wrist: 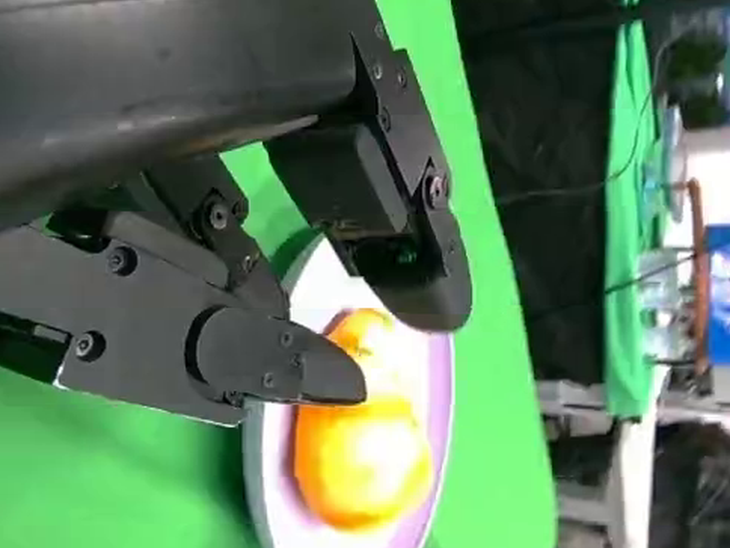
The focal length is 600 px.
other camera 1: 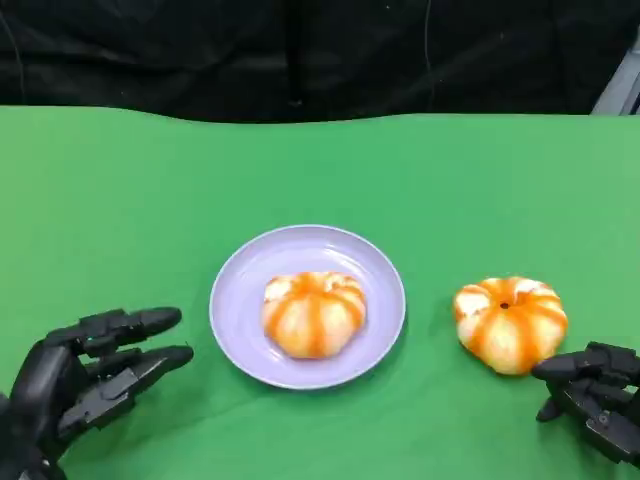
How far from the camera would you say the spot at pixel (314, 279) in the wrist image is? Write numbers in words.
twenty-eight centimetres
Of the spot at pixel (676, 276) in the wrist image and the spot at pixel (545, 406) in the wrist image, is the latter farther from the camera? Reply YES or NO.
YES
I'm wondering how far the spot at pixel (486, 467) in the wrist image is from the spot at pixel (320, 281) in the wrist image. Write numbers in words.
thirty-one centimetres
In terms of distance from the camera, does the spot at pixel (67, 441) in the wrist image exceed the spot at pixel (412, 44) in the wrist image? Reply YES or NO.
NO
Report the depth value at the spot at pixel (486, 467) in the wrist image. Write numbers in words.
fifty-one centimetres
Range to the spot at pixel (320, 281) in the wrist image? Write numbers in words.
twenty-eight centimetres
